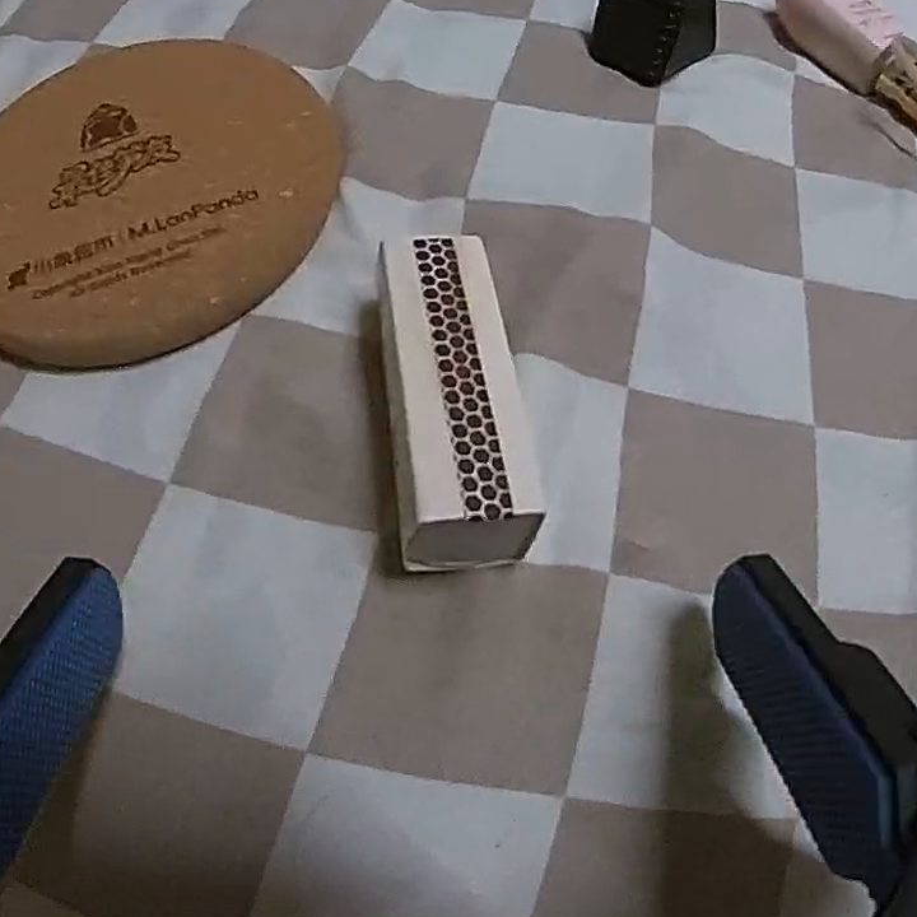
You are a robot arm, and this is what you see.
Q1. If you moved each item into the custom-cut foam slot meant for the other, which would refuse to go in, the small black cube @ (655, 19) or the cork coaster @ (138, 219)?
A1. the cork coaster

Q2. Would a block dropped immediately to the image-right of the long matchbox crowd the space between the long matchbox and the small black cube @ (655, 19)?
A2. yes

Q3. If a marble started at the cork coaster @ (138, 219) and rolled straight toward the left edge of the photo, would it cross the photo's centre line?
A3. no

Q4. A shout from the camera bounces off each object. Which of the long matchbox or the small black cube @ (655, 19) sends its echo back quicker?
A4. the long matchbox

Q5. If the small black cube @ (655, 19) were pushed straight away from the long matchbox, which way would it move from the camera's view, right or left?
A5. right

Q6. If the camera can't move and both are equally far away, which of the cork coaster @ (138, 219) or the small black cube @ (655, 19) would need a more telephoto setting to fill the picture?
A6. the small black cube

